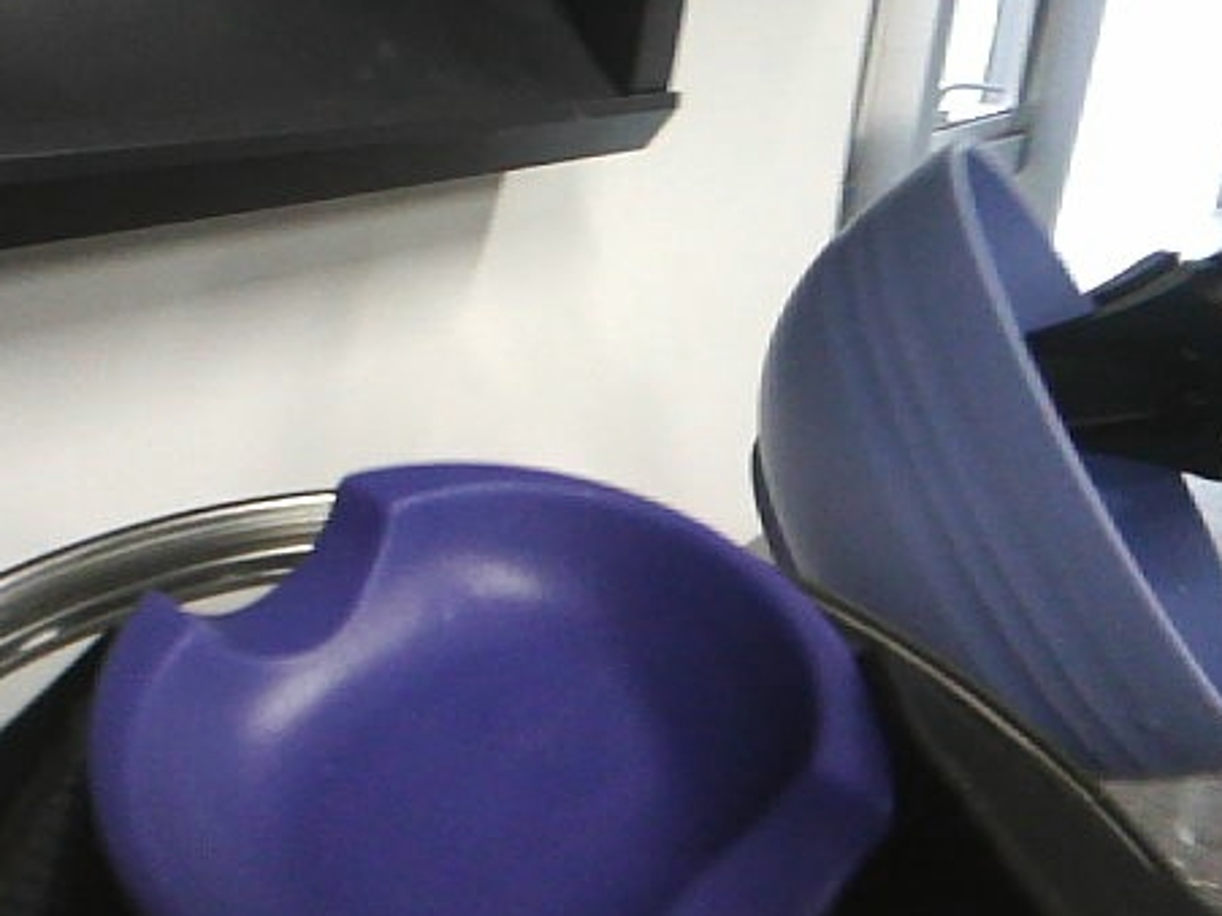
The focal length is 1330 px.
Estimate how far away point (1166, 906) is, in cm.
7.6
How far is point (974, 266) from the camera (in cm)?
25.3
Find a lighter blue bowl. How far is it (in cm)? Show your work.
Position in the image: (984, 489)
Edges: (835, 242), (1119, 778)
Apparent size = sqrt((1119 - 835)**2 + (778 - 242)**2) = 607 px
Physical size ~ 11.8 cm
Depth = focal length * physical size / apparent size = 1330 * 11.8 / 607 = 25.9 cm
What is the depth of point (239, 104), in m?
0.352
